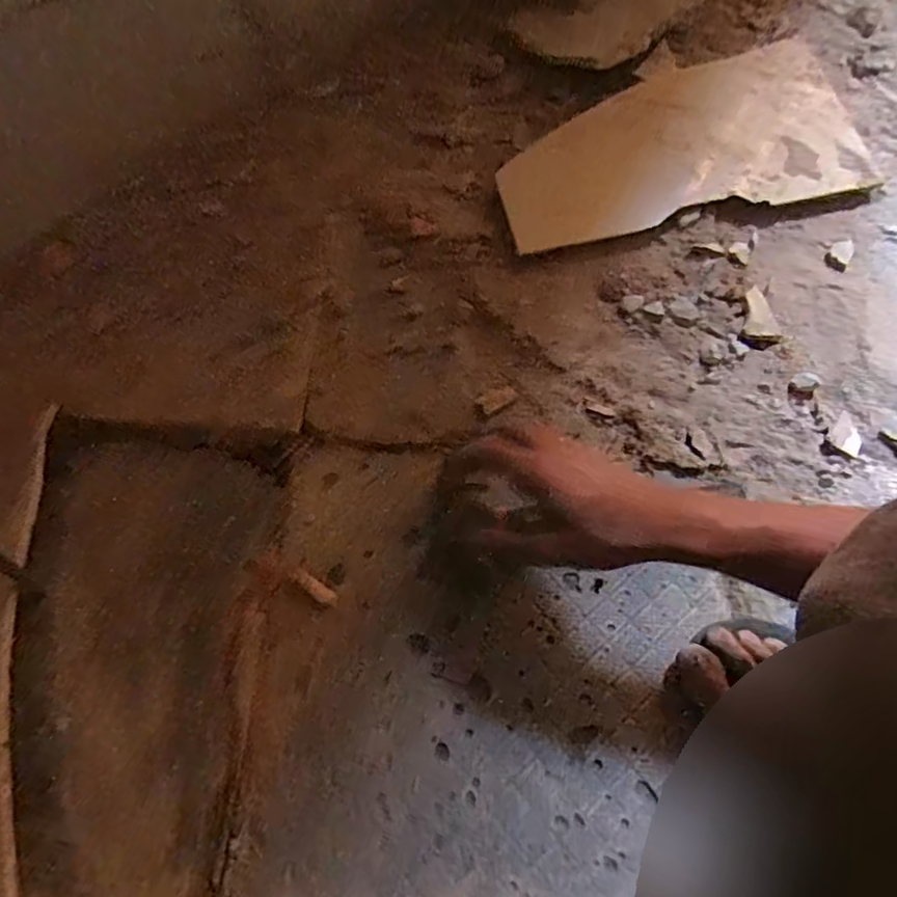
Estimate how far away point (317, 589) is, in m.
0.540
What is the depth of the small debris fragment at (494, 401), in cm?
59.0
